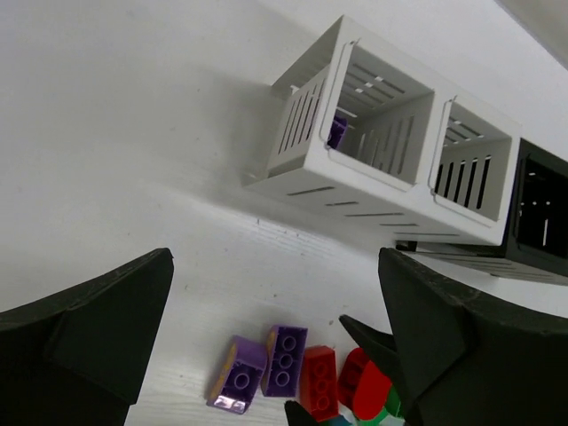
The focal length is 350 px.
Suppose a robot drags the end white slotted bin at [421, 169] a little to the left. Relative to the image, is that away from the centre or toward the centre?

toward the centre

If the end white slotted bin at [421, 169] were shoved to the left across the picture, would it head toward the middle or the edge?

the middle

